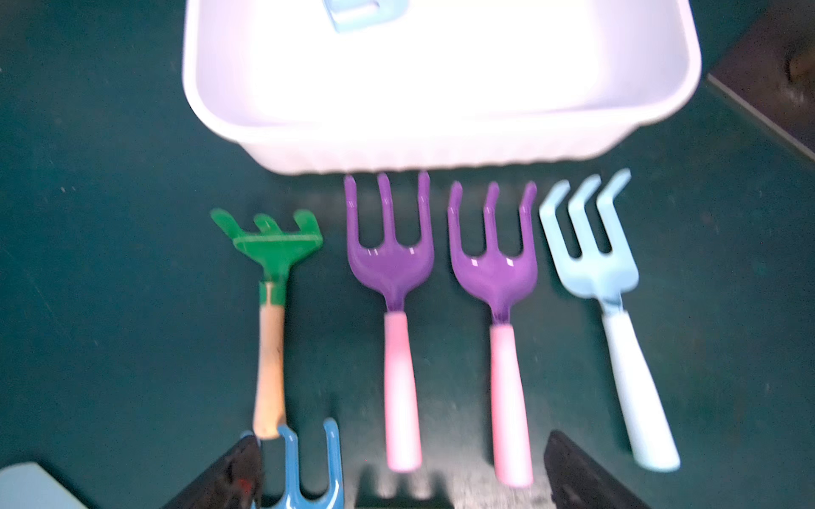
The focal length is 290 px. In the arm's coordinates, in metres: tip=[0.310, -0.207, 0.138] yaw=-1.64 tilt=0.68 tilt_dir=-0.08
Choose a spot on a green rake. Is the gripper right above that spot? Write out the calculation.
Green rake: pixel (268, 247)
Where the gripper would land: (403, 375)
Gap right in the picture ≈ -0.106 m
Gap up in the picture ≈ 0.090 m
Picture right, in the arm's axes = (cos(yaw), sin(yaw)) = (cos(-1.64), sin(-1.64)) = (-0.069, -0.998)
Picture up, in the arm's axes = (-sin(yaw), cos(yaw)) = (0.998, -0.069)
Move = gap right × picture right + gap up × picture up = -0.106 × (-0.069, -0.998) + 0.090 × (0.998, -0.069) = (0.097, 0.100) m
Target = tip + move = (0.310, -0.207) + (0.097, 0.100) = (0.407, -0.107) m
Distance to move = √(0.097² + 0.100²) = 0.139 m
Lined up (within 0.02 m)? 0.139 ≥ 0.02, so no
